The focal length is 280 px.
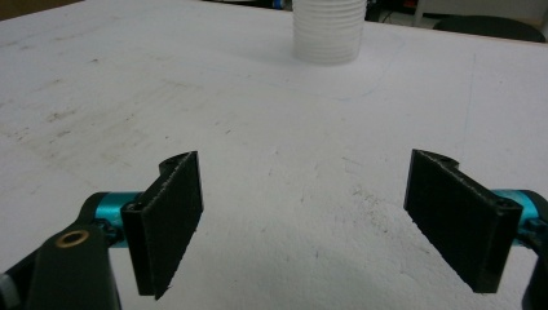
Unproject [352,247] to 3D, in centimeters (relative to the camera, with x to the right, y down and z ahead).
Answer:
(3.7, 4.3, 13.1)

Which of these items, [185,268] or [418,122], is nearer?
[185,268]

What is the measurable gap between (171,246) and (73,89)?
26.3 cm

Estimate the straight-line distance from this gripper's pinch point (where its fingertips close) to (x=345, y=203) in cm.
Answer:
5.2

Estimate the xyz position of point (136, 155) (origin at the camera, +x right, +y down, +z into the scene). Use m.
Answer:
(-0.092, 0.001, 0.187)

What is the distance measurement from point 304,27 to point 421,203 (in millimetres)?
222

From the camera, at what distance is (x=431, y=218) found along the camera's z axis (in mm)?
89

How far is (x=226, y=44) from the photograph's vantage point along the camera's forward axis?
332 mm

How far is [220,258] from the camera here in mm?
130

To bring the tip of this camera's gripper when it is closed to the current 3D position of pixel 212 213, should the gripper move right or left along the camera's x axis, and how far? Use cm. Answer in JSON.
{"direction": "left", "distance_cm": 4.1}

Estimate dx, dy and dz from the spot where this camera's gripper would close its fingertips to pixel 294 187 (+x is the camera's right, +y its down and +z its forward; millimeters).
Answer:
(3, 12, 48)

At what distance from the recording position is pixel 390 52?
29.6 centimetres

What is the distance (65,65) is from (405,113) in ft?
1.15

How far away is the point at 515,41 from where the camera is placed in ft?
0.98

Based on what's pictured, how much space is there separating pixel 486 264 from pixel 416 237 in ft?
0.22

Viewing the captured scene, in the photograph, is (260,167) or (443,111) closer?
(260,167)

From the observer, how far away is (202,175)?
17.2 centimetres

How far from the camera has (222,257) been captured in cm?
13.1

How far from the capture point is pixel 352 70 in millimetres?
265

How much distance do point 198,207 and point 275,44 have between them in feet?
0.89

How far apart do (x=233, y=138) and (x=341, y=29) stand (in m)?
0.15

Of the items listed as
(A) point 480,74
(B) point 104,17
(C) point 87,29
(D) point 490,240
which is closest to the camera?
(D) point 490,240

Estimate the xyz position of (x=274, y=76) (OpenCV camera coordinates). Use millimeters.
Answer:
(1, -73, 264)

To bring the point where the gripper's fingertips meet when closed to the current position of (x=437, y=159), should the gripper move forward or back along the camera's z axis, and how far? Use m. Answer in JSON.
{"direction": "back", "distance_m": 0.025}

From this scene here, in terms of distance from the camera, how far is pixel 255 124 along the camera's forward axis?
0.21m

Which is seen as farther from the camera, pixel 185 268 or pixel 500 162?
pixel 500 162

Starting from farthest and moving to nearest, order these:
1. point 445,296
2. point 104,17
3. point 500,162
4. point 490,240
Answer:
point 104,17
point 500,162
point 445,296
point 490,240
